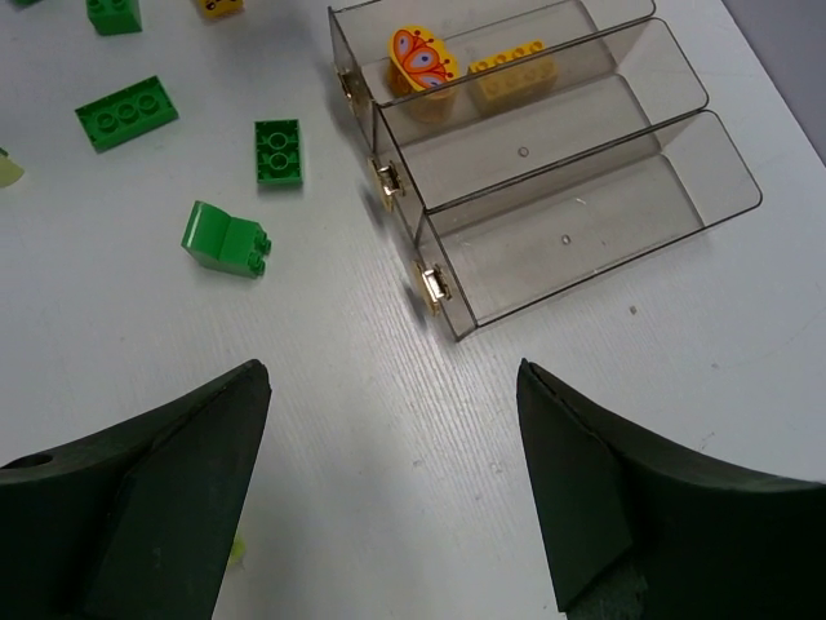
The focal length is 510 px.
Query: With y measured downward from the top of the image, whose center has the higher y number, the green brick at 138,109 or the bright green lego at 227,244?
Result: the bright green lego
Query: If a tag for the gripper must sit beside it facing the green brick at 138,109, should it go on the gripper's left or right side?
Result: left
Query: Ranking the objects by how close they appear to the image's bottom edge, closest first, does the bright green lego at 227,244 rank above the green brick at 138,109?
Result: yes
